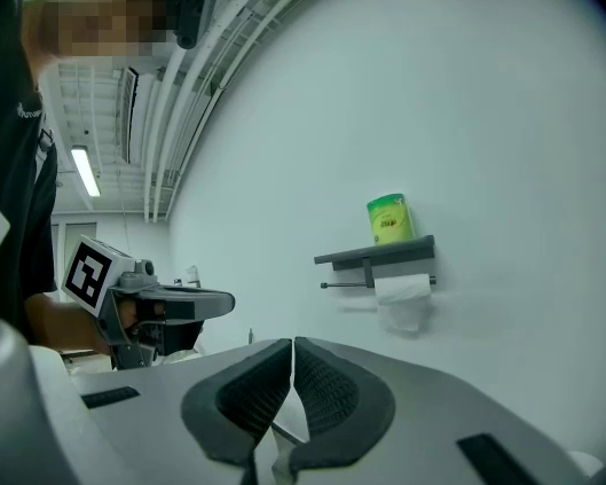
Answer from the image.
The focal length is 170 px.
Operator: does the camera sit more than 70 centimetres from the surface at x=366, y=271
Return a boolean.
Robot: false
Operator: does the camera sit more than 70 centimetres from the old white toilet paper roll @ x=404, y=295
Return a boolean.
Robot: false
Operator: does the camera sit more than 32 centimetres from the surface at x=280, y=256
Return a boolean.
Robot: true
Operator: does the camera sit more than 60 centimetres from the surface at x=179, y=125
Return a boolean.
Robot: true
